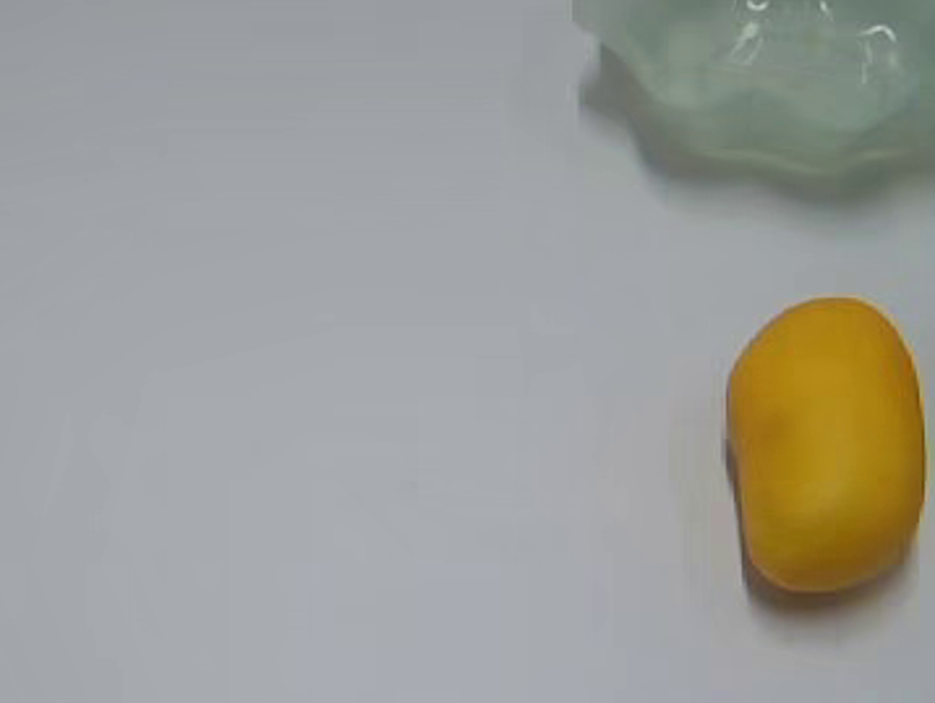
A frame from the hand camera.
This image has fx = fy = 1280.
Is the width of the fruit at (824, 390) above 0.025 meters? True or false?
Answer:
true
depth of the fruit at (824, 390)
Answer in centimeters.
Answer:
41.2 centimeters
